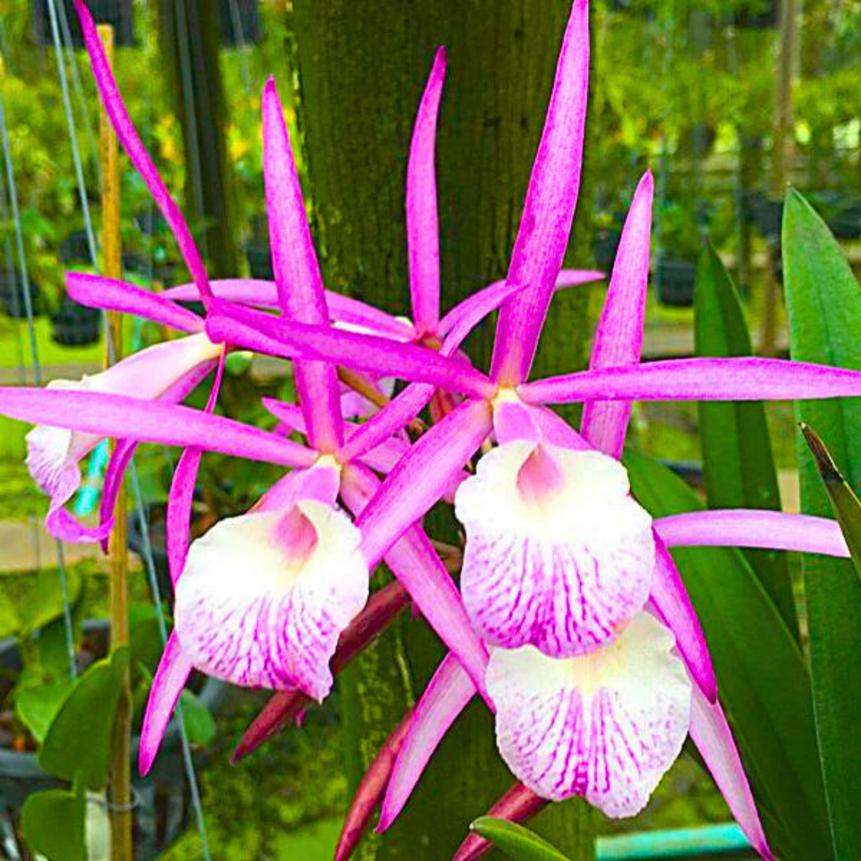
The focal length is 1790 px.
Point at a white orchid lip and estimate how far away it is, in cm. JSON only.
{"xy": [553, 549], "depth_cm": 38.3}
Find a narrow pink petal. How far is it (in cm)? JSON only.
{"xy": [299, 274], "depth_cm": 41.7}
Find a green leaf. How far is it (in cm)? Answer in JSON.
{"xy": [739, 429], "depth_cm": 55.8}
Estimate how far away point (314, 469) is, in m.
0.418
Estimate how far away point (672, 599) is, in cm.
41.1
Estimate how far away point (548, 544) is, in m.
0.384
